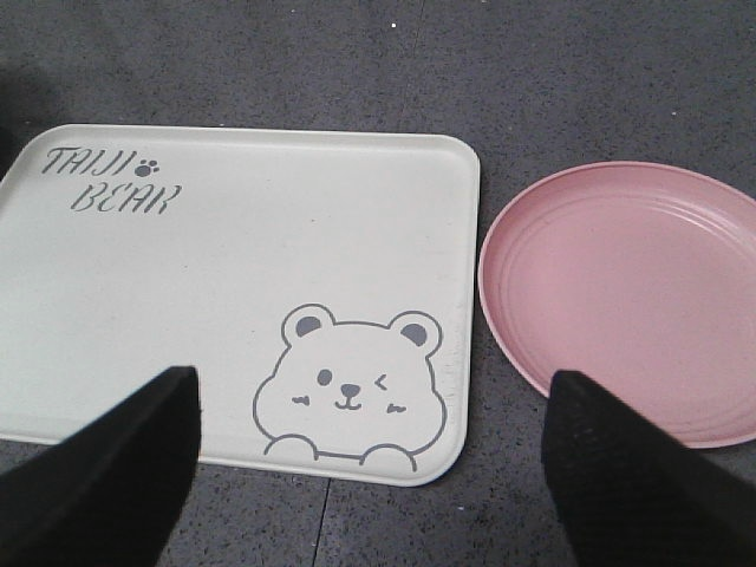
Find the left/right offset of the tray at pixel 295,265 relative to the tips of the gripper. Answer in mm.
left 54
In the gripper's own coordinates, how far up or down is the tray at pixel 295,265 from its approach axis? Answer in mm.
down 77
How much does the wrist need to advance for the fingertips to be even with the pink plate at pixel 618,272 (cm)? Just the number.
26
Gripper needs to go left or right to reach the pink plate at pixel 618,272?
right
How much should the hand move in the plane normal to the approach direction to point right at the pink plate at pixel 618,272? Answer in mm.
right 162, down 71
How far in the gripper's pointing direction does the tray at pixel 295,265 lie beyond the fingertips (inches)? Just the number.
11
